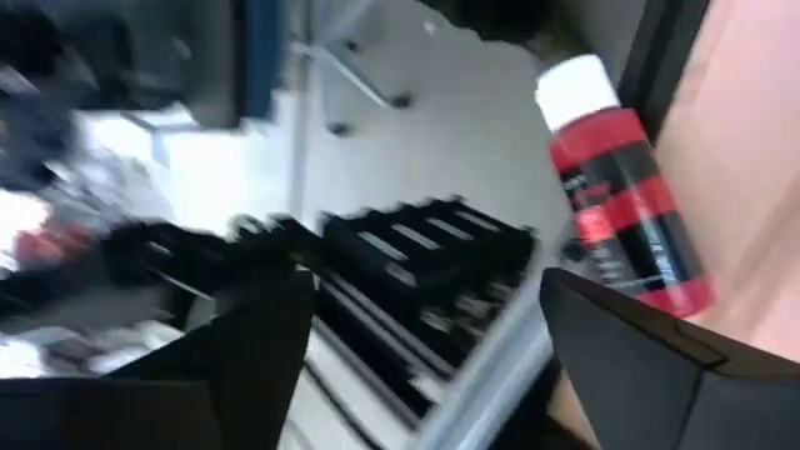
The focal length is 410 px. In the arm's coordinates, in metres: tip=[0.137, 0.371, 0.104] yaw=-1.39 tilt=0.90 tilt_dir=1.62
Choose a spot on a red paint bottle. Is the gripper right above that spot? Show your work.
Red paint bottle: pixel (621, 188)
Going straight down, the gripper lands at: (583, 238)
Error right in the picture ≈ 0.010 m
Error up in the picture ≈ 0.021 m
Picture right, in the arm's axes = (cos(yaw), sin(yaw)) = (cos(-1.39), sin(-1.39)) = (0.180, -0.984)
Picture up, in the arm's axes = (-sin(yaw), cos(yaw)) = (0.984, 0.180)
Move = error right × picture right + error up × picture up = 0.010 × (0.180, -0.984) + 0.021 × (0.984, 0.180) = (0.022, -0.006) m
Target = tip + move = (0.137, 0.371) + (0.022, -0.006) = (0.159, 0.365) m
Distance to move = √(0.022² + (-0.006)²) = 0.023 m
Lined up (within 0.02 m)? 0.023 ≥ 0.02, so no
